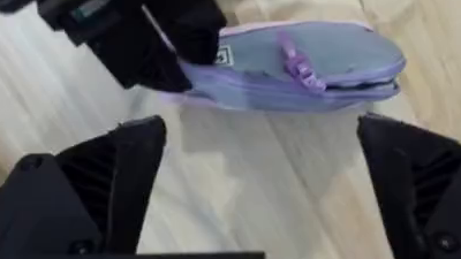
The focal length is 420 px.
[INFO] the bag located at (x=295, y=66) longest dimension (inches): 7
[INFO] depth of the bag located at (x=295, y=66) (inches): 13
